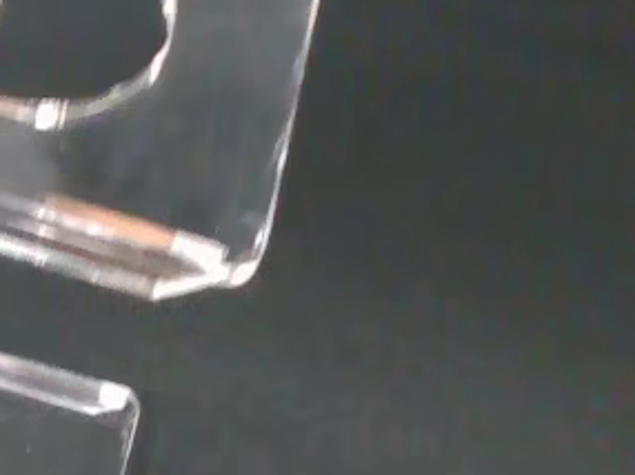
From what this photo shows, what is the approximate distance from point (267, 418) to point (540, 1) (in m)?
0.213

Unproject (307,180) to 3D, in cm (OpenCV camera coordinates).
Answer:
(-0.3, -1.8, 43.4)

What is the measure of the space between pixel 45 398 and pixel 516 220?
17.1 centimetres

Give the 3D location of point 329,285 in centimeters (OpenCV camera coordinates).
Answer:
(0.4, 1.4, 41.3)

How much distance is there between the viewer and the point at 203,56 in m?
0.194

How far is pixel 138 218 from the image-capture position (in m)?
0.178

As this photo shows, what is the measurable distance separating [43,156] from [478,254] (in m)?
0.274

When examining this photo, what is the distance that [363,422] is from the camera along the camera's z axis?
389 millimetres

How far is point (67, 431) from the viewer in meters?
0.359

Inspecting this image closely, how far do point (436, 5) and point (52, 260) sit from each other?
0.340 m

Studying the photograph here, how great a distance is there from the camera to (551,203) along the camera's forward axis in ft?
1.506

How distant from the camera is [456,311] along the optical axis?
0.422 meters

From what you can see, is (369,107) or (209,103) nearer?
(209,103)

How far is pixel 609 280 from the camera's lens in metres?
0.447

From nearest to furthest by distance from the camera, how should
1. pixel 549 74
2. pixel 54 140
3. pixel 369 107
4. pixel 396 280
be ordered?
pixel 54 140 → pixel 396 280 → pixel 369 107 → pixel 549 74

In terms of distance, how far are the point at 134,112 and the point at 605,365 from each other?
27.3cm

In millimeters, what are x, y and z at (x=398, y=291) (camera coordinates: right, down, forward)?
(25, 17, 420)

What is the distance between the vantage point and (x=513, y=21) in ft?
1.650

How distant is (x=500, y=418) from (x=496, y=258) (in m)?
0.058

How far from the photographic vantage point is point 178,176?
0.183 meters

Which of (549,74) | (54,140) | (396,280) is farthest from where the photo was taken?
(549,74)

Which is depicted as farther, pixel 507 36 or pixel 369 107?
pixel 507 36
